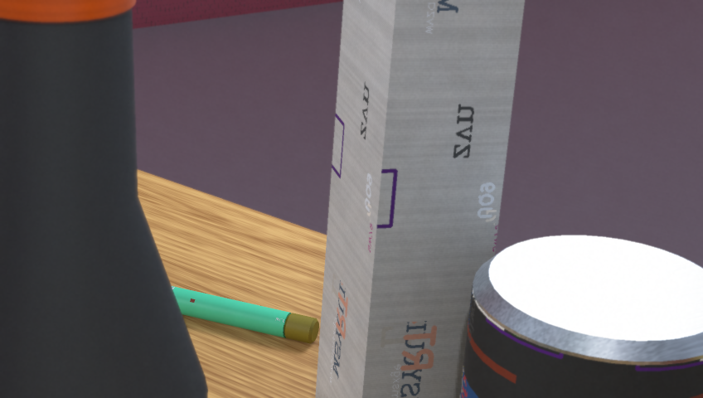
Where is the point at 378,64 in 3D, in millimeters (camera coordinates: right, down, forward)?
(8, -38, 427)

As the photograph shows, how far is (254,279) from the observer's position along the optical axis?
65.6 cm

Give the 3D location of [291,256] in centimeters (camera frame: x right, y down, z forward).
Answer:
(-2.7, 2.6, 68.1)

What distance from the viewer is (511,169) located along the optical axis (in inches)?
105.03

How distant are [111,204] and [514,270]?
18.1 cm

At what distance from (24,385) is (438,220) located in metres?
0.20

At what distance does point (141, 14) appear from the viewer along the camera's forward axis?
331.6cm

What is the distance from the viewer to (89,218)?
25.7 cm

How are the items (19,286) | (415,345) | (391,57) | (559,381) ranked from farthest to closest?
(415,345) > (391,57) > (559,381) > (19,286)

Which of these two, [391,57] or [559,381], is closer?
[559,381]

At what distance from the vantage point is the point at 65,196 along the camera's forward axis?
254 millimetres

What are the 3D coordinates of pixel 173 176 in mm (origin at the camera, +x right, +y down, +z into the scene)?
(-299, -38, 2523)

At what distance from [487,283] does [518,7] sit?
7.8cm

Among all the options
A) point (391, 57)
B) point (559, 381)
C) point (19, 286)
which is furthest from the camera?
point (391, 57)

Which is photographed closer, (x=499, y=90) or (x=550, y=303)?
(x=550, y=303)

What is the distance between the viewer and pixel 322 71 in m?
3.12

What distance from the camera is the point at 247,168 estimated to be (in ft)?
8.46

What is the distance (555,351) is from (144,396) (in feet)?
0.49

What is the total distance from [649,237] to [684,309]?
206.0 cm

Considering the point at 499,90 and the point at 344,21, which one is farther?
the point at 344,21

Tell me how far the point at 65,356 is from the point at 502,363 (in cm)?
16.8

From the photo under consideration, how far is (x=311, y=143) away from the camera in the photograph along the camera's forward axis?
2.72 m

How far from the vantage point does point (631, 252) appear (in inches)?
17.12
